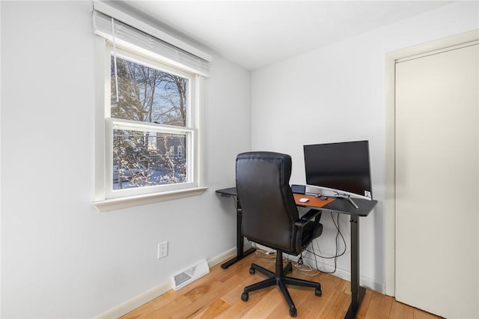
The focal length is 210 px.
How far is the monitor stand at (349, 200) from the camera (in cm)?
196.9
